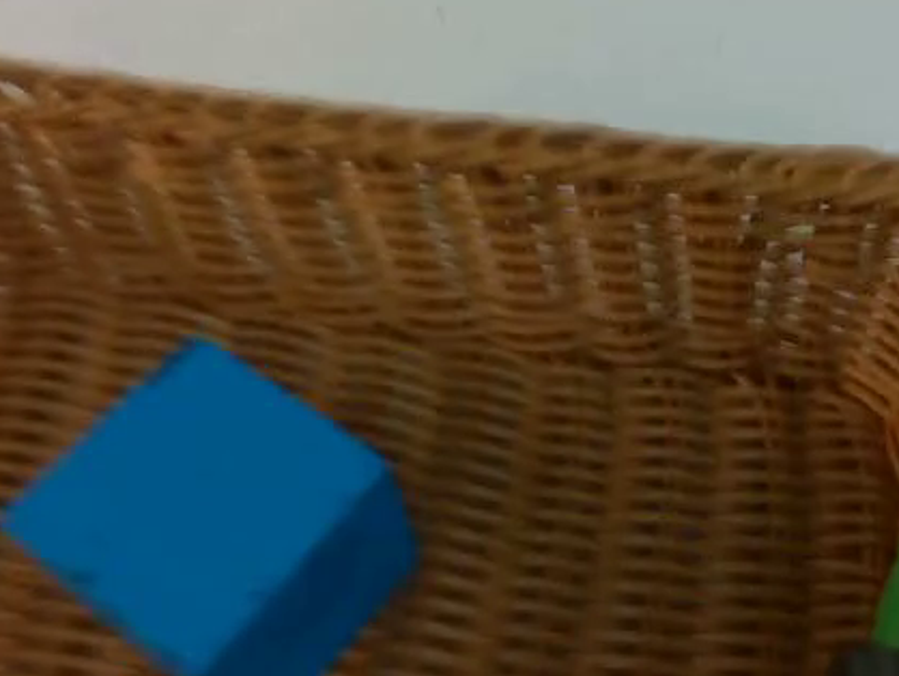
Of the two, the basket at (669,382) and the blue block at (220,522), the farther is the basket.
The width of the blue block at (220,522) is 6.8 cm.
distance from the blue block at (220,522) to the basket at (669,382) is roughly 11.9 cm
